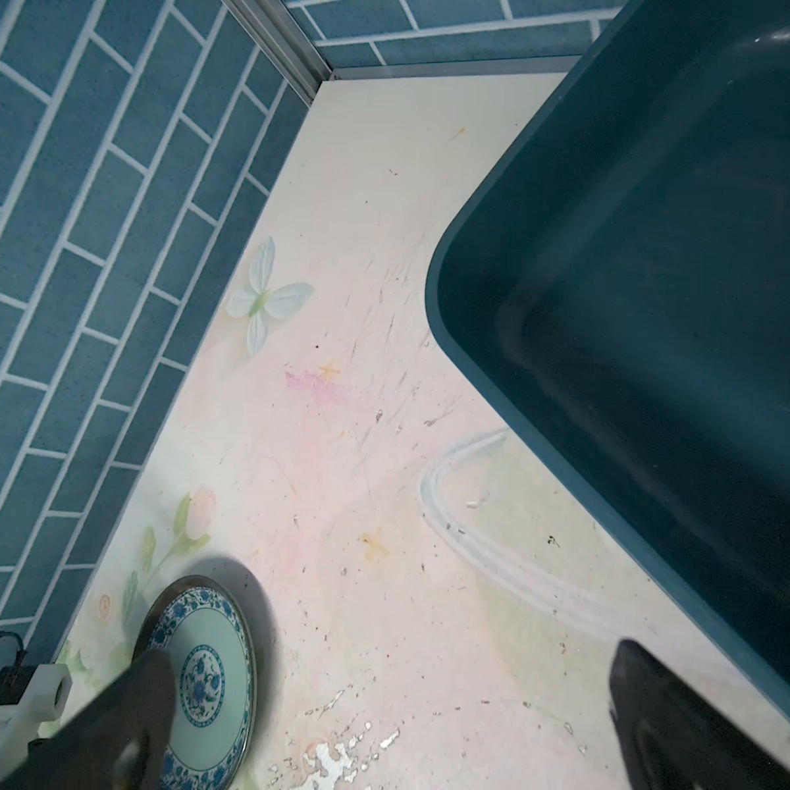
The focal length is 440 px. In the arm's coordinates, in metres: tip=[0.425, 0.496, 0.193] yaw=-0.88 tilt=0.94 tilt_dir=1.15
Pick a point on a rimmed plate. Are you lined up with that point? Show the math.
Rimmed plate: pixel (196, 623)
Spot straight below the gripper: (555, 616)
Offset right in the picture: about -0.288 m
Offset up in the picture: about -0.017 m
Picture right, in the arm's axes = (cos(yaw), sin(yaw)) = (cos(-0.88), sin(-0.88)) = (0.637, -0.771)
Picture up, in the arm's axes = (-sin(yaw), cos(yaw)) = (0.771, 0.637)
Move = offset right * picture right + offset up * picture up = -0.288 * (0.637, -0.771) + (-0.017) * (0.771, 0.637) = (-0.197, 0.211) m
New position = tip + move = (0.425, 0.496) + (-0.197, 0.211) = (0.228, 0.707) m
Length of the move = sqrt((-0.197)^2 + 0.211^2) = 0.289 m
Lined up (within 0.02 m)? 0.289 >= 0.02, so no
